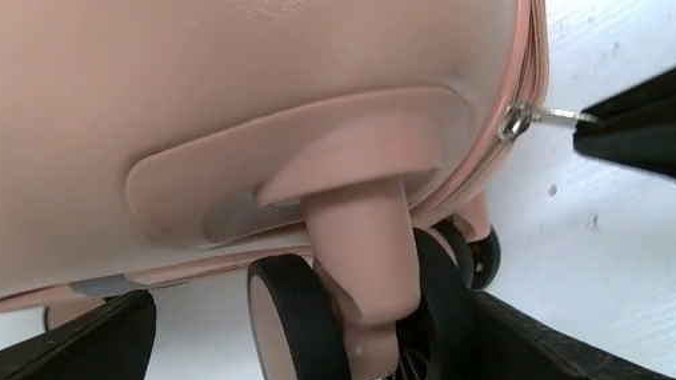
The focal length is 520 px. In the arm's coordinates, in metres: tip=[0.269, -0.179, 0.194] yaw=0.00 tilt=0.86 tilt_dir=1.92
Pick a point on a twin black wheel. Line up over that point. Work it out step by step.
Twin black wheel: at (295, 362)
Where the gripper would land: (304, 298)
Gap right in the image ≈ 0.011 m
Gap up in the image ≈ -0.008 m
Image right, in the arm's axes = (cos(yaw), sin(yaw)) = (cos(0.00), sin(0.00)) = (1.000, 0.000)
Image up, in the arm's axes = (-sin(yaw), cos(yaw)) = (0.000, 1.000)
Move = gap right × image right + gap up × image up = 0.011 × (1.000, 0.000) + (-0.008) × (0.000, 1.000) = (0.011, -0.008) m
Target = tip + move = (0.269, -0.179) + (0.011, -0.008) = (0.280, -0.187) m
Length of the move = √(0.011² + (-0.008)²) = 0.014 m
Lined up before moving (within 0.02 m)? 0.014 < 0.02, so yes
